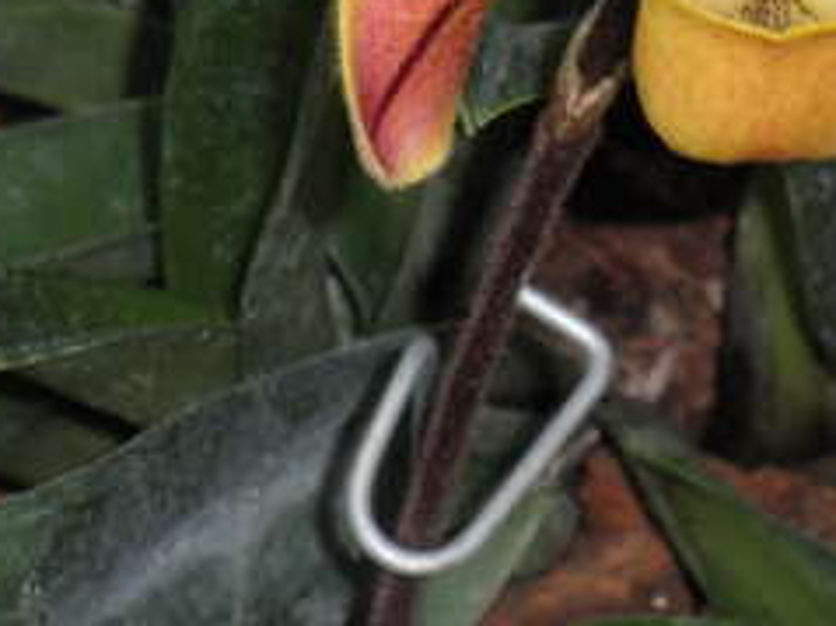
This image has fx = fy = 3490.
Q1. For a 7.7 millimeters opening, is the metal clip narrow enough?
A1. No.

